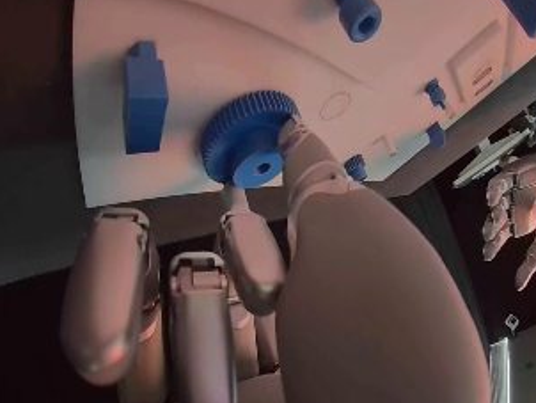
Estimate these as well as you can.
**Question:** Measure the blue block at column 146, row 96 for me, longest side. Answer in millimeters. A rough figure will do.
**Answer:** It comes to about 30mm.

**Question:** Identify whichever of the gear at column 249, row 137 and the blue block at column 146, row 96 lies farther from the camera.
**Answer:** The gear is the farther one.

